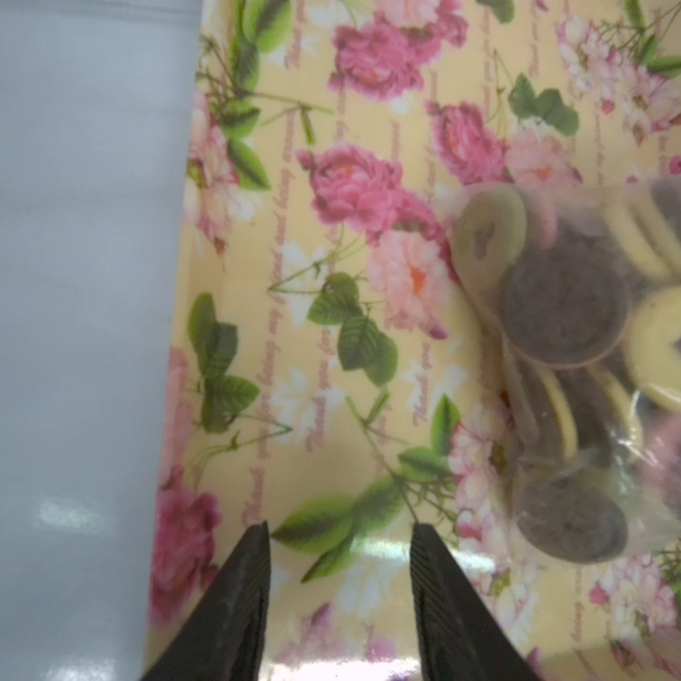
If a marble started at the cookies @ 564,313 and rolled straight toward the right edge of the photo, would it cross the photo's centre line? no
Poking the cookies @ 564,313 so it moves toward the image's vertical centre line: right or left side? right
